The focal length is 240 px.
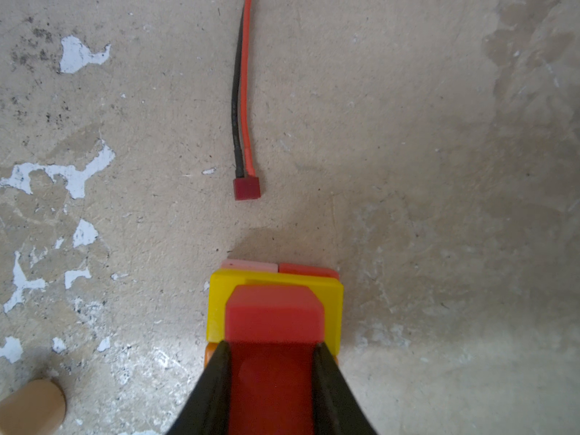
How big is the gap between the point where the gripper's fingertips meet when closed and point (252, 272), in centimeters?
3.3

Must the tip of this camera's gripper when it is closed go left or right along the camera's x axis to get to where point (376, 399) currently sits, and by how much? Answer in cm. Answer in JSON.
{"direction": "right", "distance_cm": 5.6}

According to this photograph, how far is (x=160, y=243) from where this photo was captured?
5.18 inches

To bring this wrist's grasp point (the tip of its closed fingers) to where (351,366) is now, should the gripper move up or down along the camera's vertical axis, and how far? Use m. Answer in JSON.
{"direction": "down", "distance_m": 0.025}

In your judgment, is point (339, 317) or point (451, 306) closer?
point (339, 317)

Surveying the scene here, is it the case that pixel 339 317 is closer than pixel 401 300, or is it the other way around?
pixel 339 317

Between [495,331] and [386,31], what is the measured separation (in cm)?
16.4

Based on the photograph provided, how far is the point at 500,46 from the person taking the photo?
14.7cm

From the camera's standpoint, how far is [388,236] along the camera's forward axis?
0.14 meters

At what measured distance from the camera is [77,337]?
127 mm

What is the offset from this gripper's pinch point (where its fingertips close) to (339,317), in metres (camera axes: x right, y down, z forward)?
(0.031, -0.009, 0.015)

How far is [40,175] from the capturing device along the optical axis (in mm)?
128

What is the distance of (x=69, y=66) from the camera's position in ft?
0.43

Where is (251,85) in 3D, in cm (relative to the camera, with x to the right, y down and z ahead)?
(-2.3, -7.0, 13.7)

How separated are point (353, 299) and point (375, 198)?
0.05m

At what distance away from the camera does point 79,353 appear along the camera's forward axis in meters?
0.13

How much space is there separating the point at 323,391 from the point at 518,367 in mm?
137

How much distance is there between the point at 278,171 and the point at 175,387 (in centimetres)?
12.5

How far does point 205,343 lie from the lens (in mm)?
132

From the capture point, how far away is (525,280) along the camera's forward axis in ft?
0.47

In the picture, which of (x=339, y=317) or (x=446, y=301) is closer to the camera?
(x=339, y=317)

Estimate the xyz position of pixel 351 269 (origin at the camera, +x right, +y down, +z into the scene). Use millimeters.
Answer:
(32, 27, 138)

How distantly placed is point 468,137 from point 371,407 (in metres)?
0.15

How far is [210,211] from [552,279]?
0.19m

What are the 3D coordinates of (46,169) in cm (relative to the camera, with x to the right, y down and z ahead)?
(-14.1, -2.6, 12.8)
